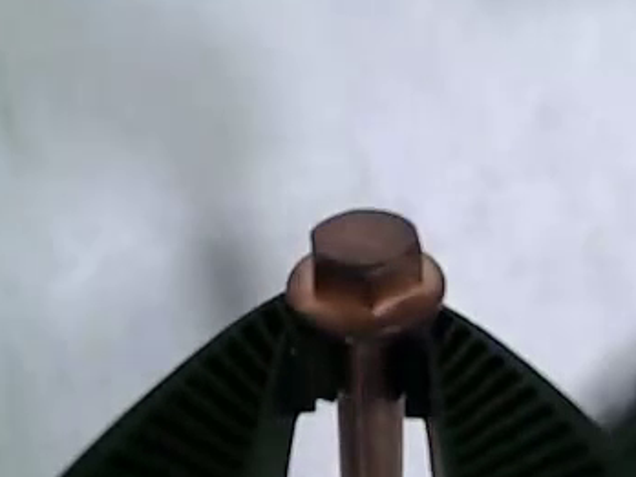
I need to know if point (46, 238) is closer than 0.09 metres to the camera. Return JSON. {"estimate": false}
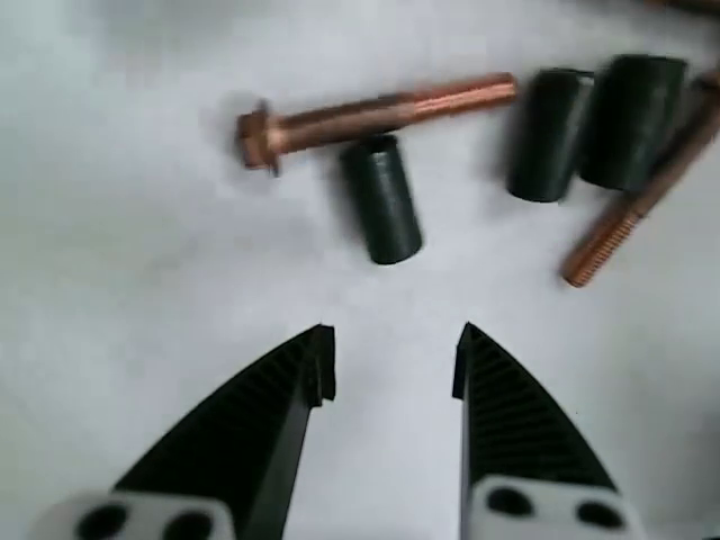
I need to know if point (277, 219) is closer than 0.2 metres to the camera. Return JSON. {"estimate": true}
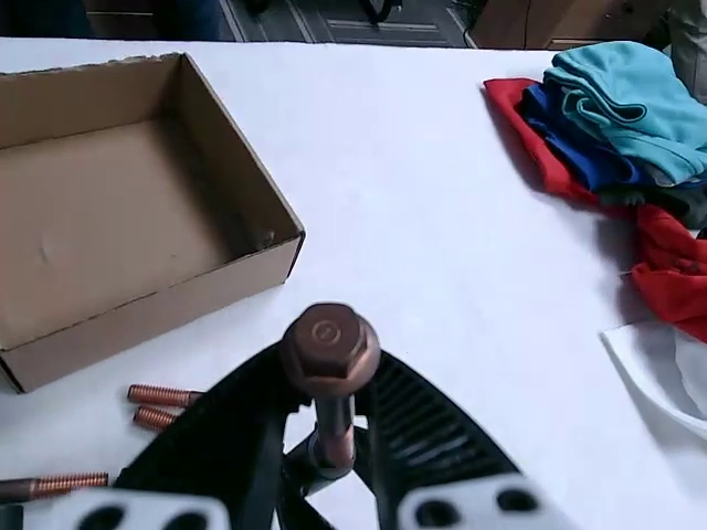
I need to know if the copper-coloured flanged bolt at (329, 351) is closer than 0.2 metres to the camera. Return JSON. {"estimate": true}
